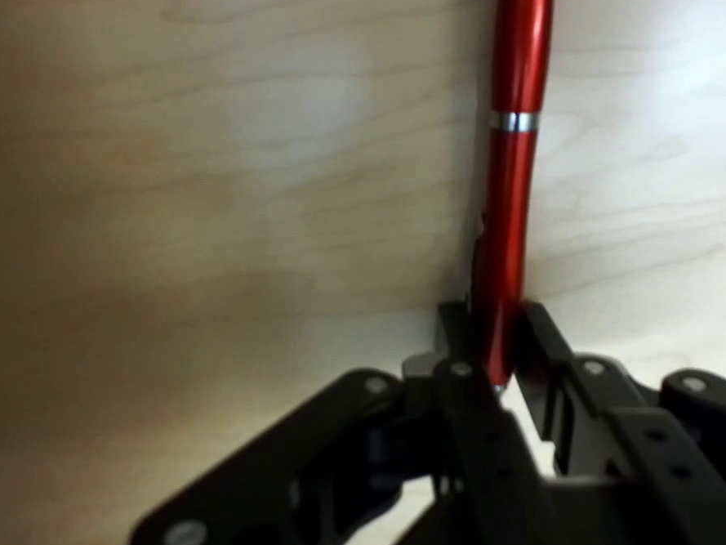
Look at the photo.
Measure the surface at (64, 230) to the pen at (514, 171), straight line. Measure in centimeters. Somewhere around 11.9 centimeters.
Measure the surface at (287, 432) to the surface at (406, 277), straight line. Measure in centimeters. Somewhere around 7.2 centimeters.
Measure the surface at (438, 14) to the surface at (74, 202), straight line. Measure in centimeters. Somewhere around 10.5 centimeters.
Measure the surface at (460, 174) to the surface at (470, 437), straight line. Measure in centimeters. Somewhere around 8.0 centimeters.
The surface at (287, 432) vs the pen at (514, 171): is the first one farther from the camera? No.
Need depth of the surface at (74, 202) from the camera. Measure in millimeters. Its depth is about 160 millimeters.
